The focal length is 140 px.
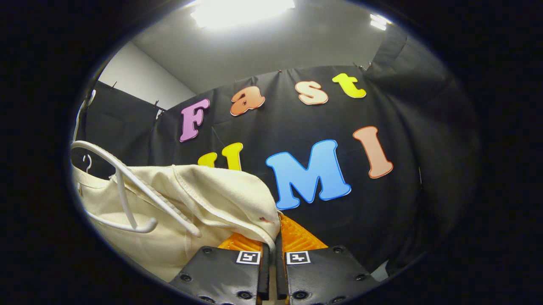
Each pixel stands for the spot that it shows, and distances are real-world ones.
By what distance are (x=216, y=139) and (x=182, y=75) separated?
204.1 cm

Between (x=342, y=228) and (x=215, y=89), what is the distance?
129.7cm

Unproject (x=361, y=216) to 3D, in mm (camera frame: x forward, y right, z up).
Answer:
(470, 410, -317)

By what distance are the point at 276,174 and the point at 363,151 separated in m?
0.44

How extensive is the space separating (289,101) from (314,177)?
48.6 centimetres

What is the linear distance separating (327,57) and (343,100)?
2.04 metres

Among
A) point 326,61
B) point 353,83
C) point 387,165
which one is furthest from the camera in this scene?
point 326,61

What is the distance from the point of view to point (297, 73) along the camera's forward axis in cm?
78.7

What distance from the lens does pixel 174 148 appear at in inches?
30.06

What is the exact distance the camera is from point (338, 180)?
1.777 feet

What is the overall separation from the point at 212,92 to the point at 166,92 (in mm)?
1460

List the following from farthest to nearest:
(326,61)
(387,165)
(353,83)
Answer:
(326,61) → (353,83) → (387,165)

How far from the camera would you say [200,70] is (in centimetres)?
156.4

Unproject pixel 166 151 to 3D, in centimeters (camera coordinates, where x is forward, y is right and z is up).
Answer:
(75.9, -75.7, 3.6)

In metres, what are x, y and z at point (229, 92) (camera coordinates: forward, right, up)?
(0.837, -0.309, 0.512)

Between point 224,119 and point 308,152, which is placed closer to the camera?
point 308,152

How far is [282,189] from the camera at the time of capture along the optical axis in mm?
585

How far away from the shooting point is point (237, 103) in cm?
78.1

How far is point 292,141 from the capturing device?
637 mm

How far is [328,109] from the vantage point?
65.1 cm

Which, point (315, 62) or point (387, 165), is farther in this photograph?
point (315, 62)

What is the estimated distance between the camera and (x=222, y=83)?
2058 millimetres
